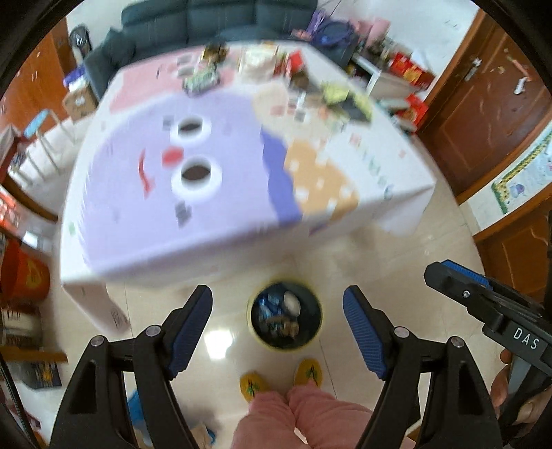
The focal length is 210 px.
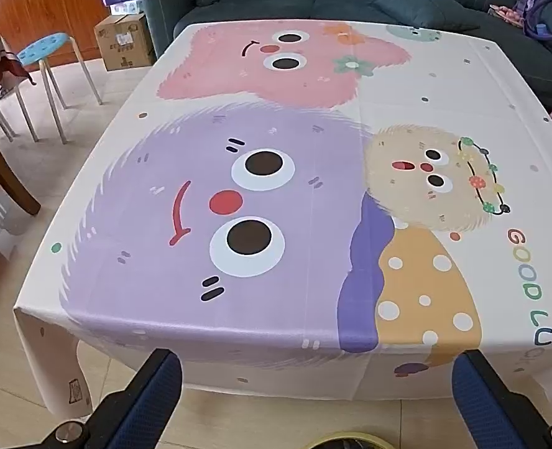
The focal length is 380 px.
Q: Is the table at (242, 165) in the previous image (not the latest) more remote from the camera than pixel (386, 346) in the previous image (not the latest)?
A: yes
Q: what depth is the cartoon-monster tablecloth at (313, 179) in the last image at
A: 15.4 inches
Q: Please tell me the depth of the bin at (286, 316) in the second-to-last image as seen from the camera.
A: 29.9 inches
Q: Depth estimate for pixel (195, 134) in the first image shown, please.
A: 11.2 inches
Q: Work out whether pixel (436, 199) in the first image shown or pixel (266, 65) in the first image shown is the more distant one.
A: pixel (436, 199) in the first image shown
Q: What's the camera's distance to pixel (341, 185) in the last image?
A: 15.0 inches
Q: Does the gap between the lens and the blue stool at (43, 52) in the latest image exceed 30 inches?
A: yes
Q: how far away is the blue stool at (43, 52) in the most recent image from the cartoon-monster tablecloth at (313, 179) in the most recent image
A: 62.9 inches
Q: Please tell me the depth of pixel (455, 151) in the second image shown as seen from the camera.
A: 16.2 inches
